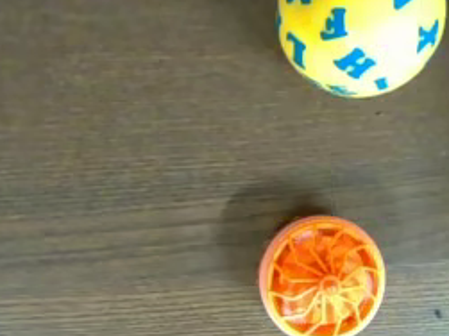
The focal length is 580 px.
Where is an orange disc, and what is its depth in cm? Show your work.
Location: (322, 265)
Edges: (260, 280), (383, 280)
Size in pixels = 383 - 260 = 123 px
Actual size ≈ 5.1 cm
Distance from the camera = focal length · actual size / size in pixels = 580 · 5.1 / 123 = 24.0 cm
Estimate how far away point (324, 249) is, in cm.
23.5
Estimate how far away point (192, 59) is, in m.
0.260
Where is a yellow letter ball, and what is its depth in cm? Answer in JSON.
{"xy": [364, 4], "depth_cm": 20.4}
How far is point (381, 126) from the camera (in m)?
0.268
